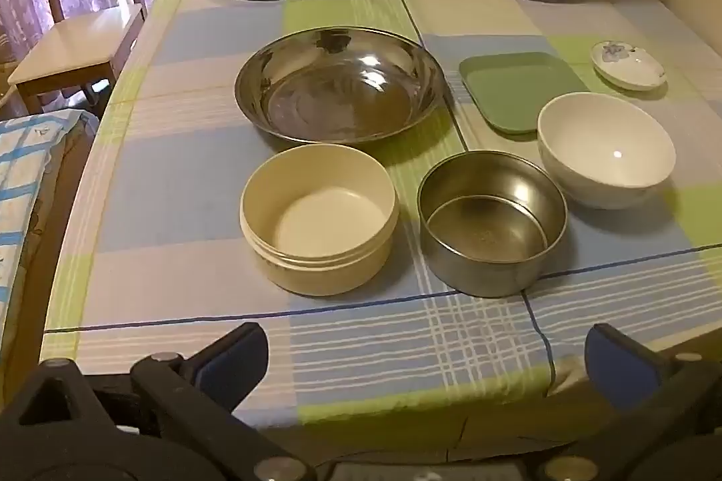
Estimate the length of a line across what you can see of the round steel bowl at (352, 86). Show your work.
Physical size ≈ 21.1 cm
Edge pixels: (235, 86), (445, 86)
Size in pixels = 445 - 235 = 210 px
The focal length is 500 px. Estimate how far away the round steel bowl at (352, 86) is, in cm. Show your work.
Distance from the camera = focal length · physical size / size in pixels = 500 · 21.1 / 210 = 50.2 cm
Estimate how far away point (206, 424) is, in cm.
6.7
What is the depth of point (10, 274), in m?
0.614
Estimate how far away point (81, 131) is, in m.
0.938
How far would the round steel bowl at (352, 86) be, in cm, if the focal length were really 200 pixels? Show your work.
Distance from the camera = focal length · physical size / size in pixels = 200 · 21.1 / 210 = 20.1 cm
